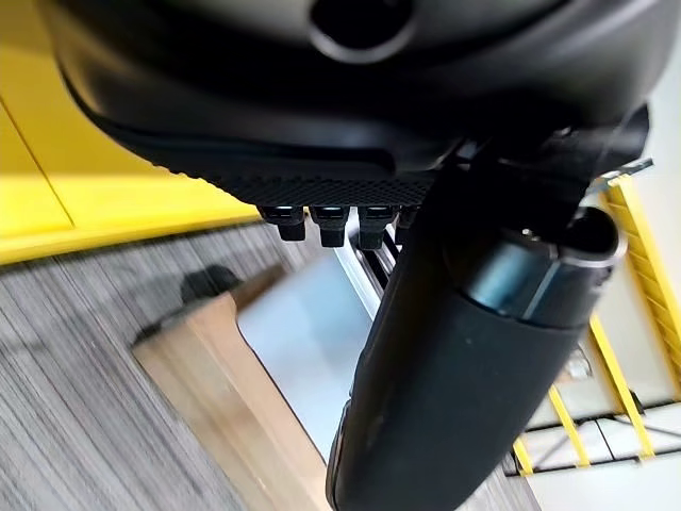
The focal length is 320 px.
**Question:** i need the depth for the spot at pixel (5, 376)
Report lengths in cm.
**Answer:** Roughly 48.8 cm.

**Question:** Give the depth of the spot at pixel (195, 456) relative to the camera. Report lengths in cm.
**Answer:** That's 67.5 cm.

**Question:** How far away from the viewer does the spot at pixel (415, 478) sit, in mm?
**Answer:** It's roughly 65 mm from the lens.

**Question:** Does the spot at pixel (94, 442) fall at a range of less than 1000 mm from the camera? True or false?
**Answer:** True

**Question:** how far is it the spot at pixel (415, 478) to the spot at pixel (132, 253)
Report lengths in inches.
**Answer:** My estimate is 33.3 in.

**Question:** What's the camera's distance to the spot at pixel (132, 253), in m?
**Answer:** Around 0.729 m.

